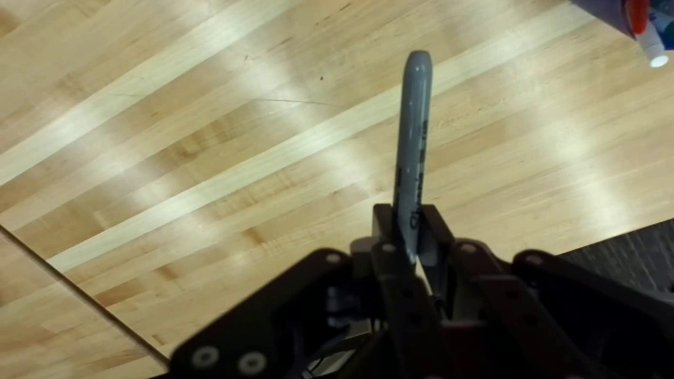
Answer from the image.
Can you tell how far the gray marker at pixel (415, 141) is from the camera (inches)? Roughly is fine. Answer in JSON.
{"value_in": 6}
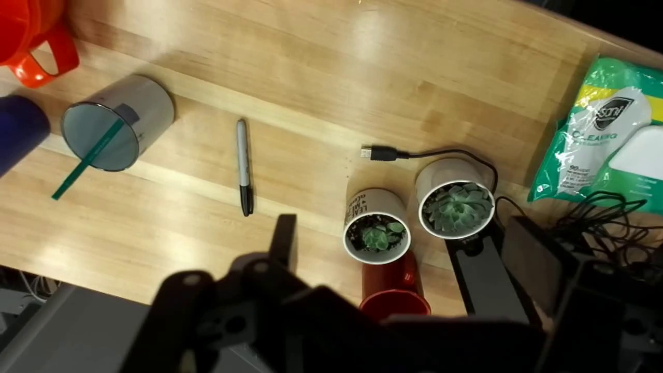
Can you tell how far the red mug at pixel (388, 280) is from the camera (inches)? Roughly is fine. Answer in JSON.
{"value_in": 18}
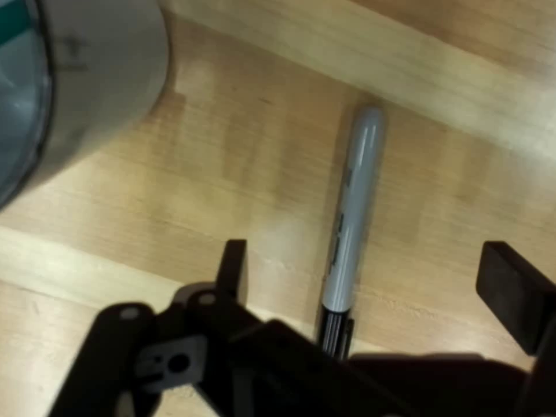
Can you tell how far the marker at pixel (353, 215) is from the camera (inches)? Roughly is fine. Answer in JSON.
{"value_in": 7}
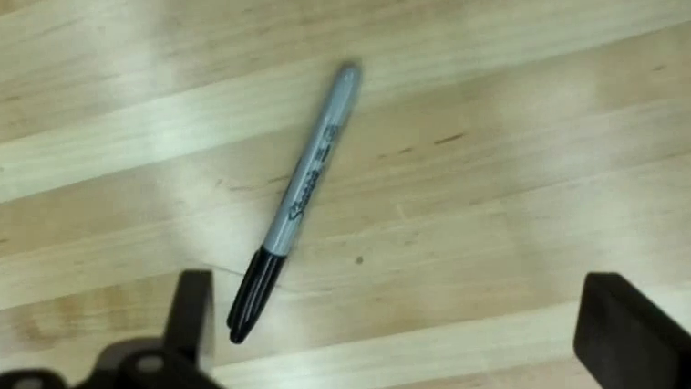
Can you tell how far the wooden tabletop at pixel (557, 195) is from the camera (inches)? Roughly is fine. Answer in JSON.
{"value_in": 11}
